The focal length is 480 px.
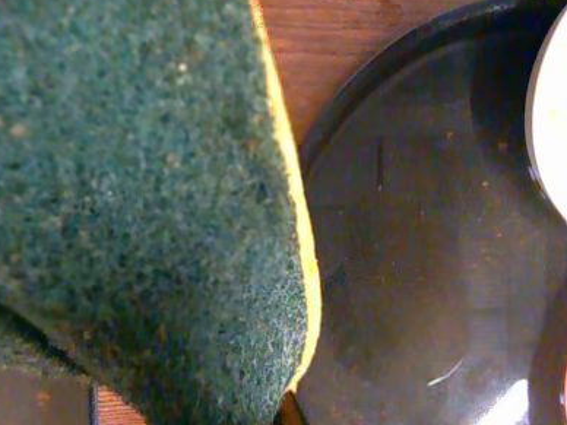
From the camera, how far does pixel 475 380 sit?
0.300 meters

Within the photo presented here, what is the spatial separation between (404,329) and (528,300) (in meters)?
0.085

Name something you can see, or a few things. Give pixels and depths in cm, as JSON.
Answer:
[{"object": "tray", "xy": [414, 279], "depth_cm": 28.8}]

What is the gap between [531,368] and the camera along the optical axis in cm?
31.0

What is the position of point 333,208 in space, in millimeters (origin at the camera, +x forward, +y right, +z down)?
(273, 28, -2)

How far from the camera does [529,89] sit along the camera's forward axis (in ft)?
0.933

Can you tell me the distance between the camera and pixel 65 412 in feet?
0.779

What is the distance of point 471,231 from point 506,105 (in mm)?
79

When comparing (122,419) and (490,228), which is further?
(490,228)

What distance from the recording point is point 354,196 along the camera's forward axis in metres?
0.276

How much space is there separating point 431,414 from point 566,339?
0.102m

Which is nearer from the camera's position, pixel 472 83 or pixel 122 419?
pixel 122 419

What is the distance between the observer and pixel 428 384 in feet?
0.959

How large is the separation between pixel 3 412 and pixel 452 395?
10.07 inches

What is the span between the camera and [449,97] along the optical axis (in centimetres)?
29.0

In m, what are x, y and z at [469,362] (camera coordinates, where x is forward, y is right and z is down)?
(0.299, 0.113, 0.092)

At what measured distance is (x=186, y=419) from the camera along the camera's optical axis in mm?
73
